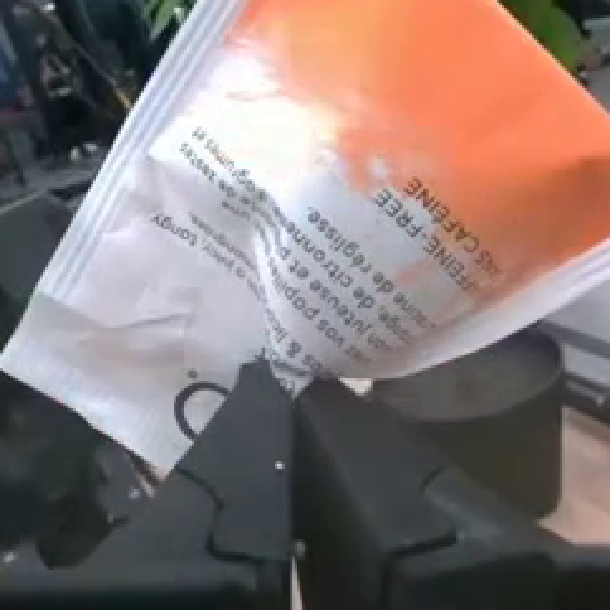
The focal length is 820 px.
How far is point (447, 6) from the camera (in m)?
0.093
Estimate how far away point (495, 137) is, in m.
0.095
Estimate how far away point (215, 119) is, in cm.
10.5
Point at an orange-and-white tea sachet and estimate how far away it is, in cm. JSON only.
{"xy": [391, 182], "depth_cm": 9.9}
